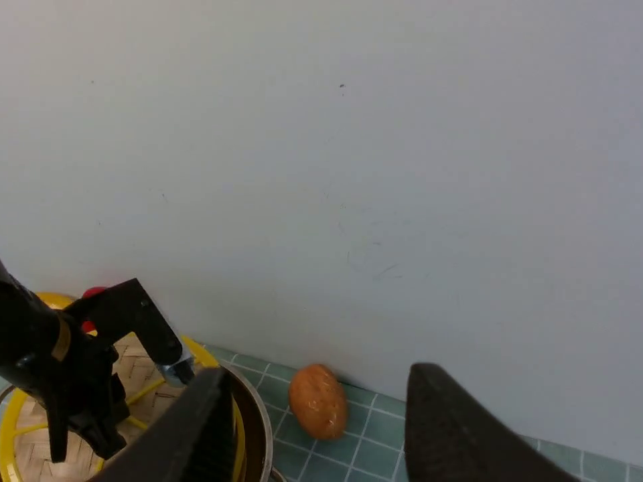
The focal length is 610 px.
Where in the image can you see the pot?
[254,416]

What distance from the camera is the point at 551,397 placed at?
0.669 metres

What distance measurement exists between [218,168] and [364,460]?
366 mm

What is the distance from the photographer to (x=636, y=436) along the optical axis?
661 millimetres

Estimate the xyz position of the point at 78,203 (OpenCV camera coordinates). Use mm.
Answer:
(-297, -45, 733)

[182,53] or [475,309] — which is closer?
[182,53]

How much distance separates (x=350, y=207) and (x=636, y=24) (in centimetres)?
28.0

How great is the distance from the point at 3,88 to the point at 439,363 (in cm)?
57.2

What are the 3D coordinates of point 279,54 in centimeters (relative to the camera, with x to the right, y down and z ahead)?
(-3.6, -16.1, 52.8)

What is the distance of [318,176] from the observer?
592 millimetres

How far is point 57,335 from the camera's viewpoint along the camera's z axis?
0.426m

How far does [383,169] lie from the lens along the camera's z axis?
0.563 metres

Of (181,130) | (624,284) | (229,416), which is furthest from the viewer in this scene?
(181,130)

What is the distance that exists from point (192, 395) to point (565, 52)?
435 mm

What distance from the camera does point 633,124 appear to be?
1.530ft

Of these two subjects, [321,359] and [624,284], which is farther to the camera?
[321,359]

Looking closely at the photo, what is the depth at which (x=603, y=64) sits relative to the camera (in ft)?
1.470

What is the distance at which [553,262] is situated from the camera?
1.846 ft
